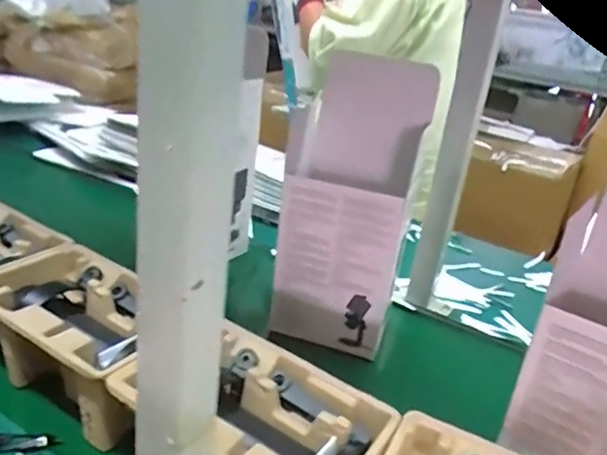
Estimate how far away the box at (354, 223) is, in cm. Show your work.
Edges: (374, 55), (309, 342)
Physical size ≈ 37.5 cm
Size in pixels = √((374 - 309)² + (342 - 55)²) = 294 px
Focal length ≈ 560 px
Depth = focal length · physical size / size in pixels = 560 · 37.5 / 294 = 71.4 cm
